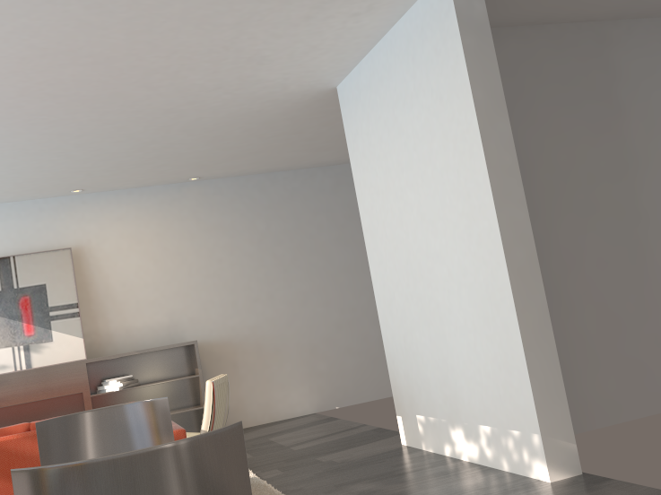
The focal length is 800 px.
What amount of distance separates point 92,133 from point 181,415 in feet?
12.7

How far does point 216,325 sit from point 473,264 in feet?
17.7

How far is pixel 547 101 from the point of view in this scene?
20.5ft

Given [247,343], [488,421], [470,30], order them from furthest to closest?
[247,343]
[488,421]
[470,30]

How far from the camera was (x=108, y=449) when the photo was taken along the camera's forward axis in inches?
118

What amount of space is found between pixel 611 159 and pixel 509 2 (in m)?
1.56

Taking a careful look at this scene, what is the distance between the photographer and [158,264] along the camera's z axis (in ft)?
32.2

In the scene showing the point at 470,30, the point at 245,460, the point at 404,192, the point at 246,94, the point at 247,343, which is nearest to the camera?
the point at 245,460

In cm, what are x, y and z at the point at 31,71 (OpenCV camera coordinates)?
(-203, -120, 537)

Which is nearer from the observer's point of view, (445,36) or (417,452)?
(445,36)

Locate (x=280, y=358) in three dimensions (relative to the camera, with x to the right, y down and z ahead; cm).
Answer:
(-64, 140, 1009)

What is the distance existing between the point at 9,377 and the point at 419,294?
4.92 metres

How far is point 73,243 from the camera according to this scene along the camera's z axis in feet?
31.3

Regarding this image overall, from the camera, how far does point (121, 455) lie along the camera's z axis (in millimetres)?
1523

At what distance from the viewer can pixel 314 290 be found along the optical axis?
10350 millimetres

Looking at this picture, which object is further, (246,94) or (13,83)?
(246,94)

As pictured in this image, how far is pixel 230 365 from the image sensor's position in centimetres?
989

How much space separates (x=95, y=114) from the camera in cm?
657

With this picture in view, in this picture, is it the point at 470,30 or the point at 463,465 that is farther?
the point at 463,465

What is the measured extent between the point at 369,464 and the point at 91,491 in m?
4.84

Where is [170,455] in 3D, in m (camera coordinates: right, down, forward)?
(-0.31, 0.41, 1.56)

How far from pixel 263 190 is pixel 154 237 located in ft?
5.00

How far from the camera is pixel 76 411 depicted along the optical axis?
8664 mm
